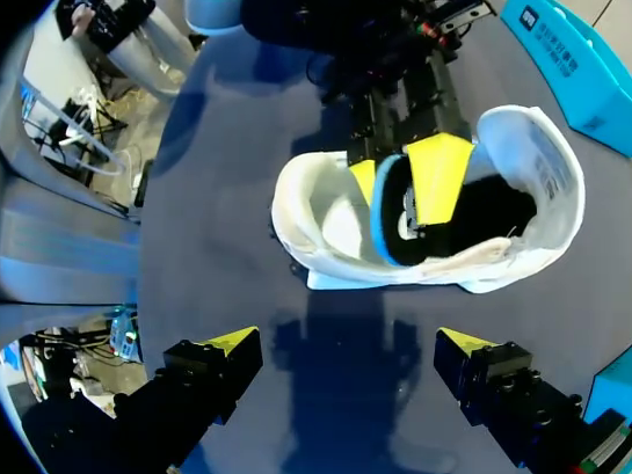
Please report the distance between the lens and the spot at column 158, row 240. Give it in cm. 25.4 cm
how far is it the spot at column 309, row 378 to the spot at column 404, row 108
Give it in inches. 11.9 in
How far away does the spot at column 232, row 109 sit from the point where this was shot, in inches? 10.7 in
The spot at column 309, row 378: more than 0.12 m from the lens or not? Yep
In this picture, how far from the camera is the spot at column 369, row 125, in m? 0.134 m
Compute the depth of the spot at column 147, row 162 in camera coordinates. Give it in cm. 79.3 cm
